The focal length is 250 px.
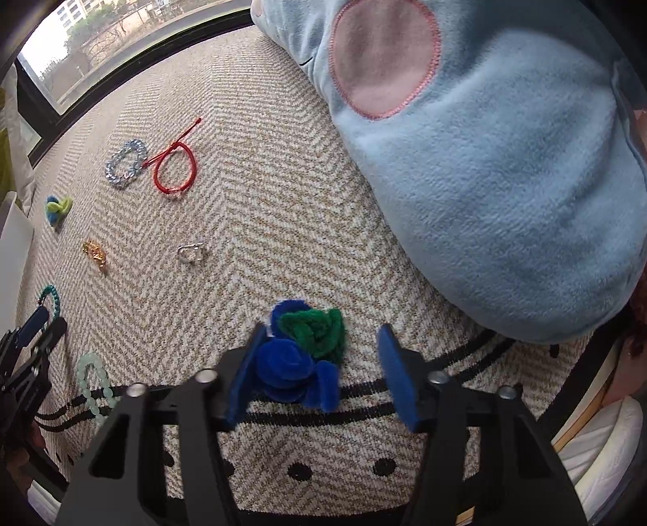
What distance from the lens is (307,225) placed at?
0.491 feet

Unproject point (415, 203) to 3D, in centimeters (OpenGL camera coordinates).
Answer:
(3.7, 2.6, -8.9)

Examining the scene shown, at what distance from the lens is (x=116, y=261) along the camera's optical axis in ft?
0.491

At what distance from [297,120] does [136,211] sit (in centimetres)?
15.5

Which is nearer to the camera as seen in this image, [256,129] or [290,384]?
[290,384]

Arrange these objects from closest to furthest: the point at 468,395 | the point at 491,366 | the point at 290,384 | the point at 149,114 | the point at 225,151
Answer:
the point at 468,395 < the point at 290,384 < the point at 491,366 < the point at 225,151 < the point at 149,114

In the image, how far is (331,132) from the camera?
17.2 centimetres

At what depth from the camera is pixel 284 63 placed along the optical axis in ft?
0.692

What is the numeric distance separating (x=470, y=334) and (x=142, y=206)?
257mm

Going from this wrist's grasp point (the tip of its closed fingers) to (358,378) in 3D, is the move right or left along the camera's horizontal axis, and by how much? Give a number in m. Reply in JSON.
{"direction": "right", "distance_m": 0.020}

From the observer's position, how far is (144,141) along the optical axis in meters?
0.188

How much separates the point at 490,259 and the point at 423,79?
0.237 ft

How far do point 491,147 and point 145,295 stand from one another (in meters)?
0.203

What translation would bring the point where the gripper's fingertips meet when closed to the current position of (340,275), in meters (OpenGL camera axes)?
(0.010, 0.033, -0.011)

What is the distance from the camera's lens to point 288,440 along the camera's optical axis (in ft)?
0.376

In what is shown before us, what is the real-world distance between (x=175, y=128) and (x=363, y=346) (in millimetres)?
255

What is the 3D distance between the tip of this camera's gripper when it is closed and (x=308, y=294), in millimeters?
25

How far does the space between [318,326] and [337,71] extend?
0.136 meters

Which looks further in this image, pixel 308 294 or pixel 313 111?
pixel 313 111

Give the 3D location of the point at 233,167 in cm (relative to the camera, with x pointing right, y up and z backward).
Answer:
(-6.5, 7.6, -16.6)

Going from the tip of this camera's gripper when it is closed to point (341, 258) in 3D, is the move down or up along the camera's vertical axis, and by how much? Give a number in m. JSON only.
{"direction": "up", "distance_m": 0.043}

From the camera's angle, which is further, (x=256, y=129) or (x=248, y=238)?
(x=256, y=129)

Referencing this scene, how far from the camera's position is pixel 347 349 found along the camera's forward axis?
128 mm

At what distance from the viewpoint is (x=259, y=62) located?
21.6cm

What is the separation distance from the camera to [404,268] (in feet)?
0.459

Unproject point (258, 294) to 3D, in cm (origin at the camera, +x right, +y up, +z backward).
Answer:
(-3.6, -1.5, -13.9)

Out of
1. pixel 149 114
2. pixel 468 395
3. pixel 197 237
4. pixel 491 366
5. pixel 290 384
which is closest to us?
pixel 468 395
